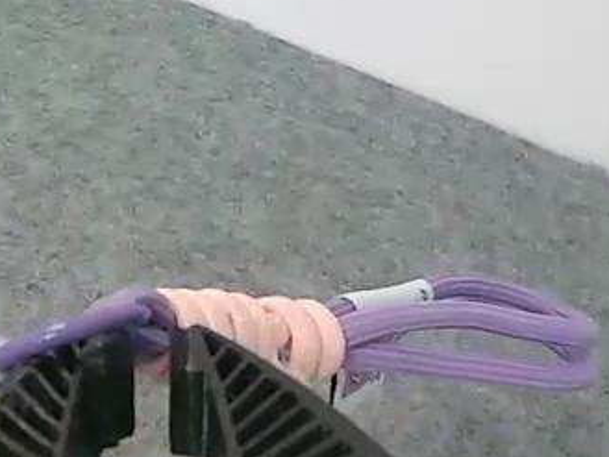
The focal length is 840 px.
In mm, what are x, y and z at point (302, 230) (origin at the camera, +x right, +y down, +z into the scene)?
(-1, 1, 404)

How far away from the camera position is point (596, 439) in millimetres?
355

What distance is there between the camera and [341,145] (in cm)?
44.1

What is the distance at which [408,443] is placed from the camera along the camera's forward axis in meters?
0.340

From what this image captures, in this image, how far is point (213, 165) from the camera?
0.420 meters

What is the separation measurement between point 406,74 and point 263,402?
0.397 metres

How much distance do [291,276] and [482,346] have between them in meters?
0.087

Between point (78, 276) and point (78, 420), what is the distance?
0.893ft

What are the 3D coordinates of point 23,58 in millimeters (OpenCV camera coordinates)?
(-155, -94, 446)

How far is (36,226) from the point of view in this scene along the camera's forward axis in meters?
0.382

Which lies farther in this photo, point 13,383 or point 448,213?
point 448,213

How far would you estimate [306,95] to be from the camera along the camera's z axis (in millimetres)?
460

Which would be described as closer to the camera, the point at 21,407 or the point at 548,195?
the point at 21,407

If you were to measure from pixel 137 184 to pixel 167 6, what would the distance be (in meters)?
0.136

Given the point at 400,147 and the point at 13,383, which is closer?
the point at 13,383

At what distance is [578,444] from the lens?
1.154 feet

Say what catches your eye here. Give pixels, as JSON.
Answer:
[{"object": "pink-wrapped cord", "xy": [254, 326]}]

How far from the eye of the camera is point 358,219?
0.414 m
